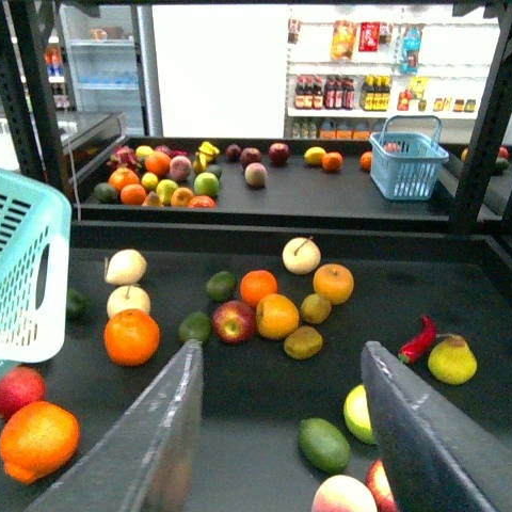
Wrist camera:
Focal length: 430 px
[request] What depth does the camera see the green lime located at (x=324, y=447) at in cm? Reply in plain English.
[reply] I'd say 56.4 cm.
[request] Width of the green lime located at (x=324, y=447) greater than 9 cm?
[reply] No
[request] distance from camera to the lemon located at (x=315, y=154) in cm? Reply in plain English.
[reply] I'd estimate 153.2 cm.
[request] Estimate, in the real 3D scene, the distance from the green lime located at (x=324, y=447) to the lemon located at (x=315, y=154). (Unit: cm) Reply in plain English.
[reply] Estimated: 116.7 cm.
